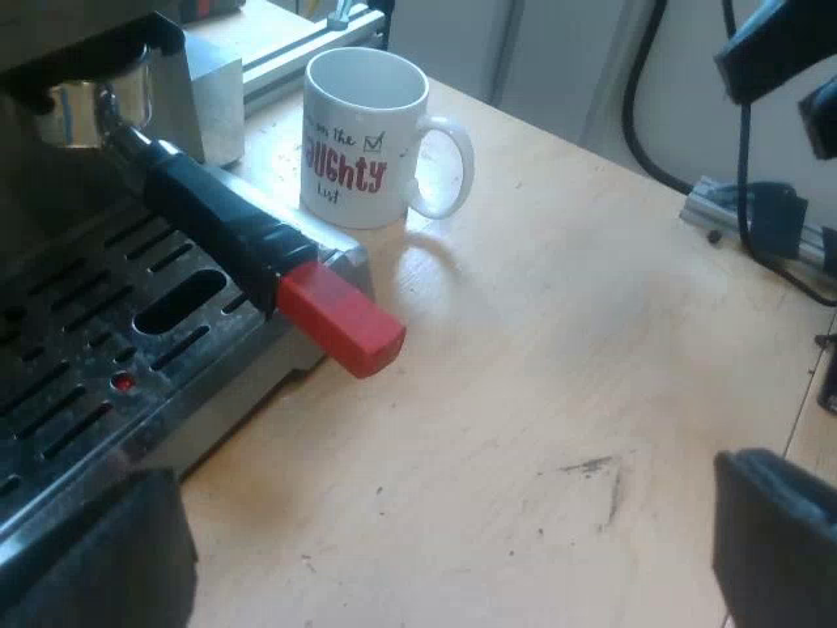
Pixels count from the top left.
- How far off is the holder @ (196, 196) from whoever took this picture in inches? Return JSON.
- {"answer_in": 12.0}
- Quick one: depth of the espresso machine @ (168, 107) in inches? Return JSON.
- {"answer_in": 17.7}
- Does the white mug @ (366, 131) stretch wider than 7.4 in? Return JSON.
- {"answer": false}
- Depth estimate for the white mug @ (366, 131), please. Report lengths in inches. Return JSON.
- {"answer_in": 19.6}
- What's the depth to the drip tray @ (92, 381) in inches? Return JSON.
- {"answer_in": 14.1}
